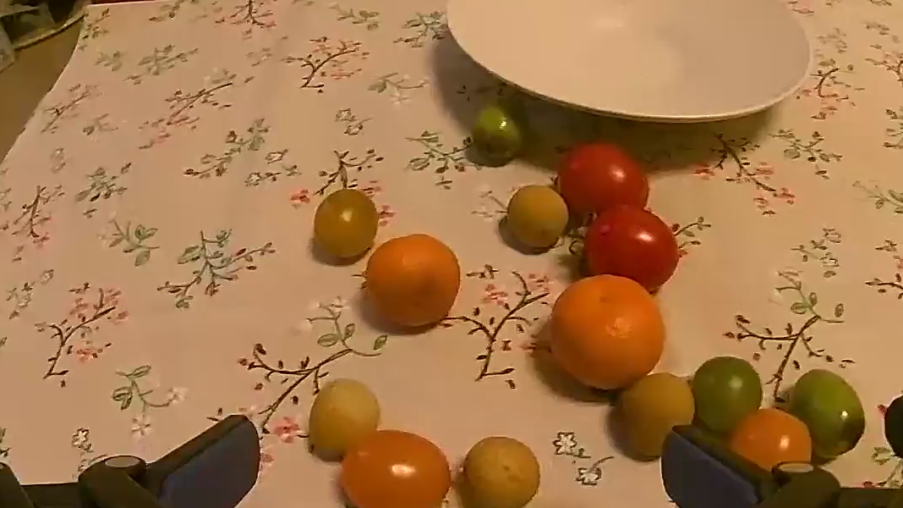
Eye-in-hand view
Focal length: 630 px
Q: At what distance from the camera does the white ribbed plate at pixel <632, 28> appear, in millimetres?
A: About 370mm
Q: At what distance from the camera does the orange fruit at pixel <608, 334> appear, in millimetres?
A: About 212mm
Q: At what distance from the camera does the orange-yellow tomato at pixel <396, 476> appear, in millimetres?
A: About 195mm
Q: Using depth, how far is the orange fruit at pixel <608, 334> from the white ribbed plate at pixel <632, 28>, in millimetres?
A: About 246mm
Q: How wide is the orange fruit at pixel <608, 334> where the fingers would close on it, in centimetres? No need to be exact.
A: About 4cm
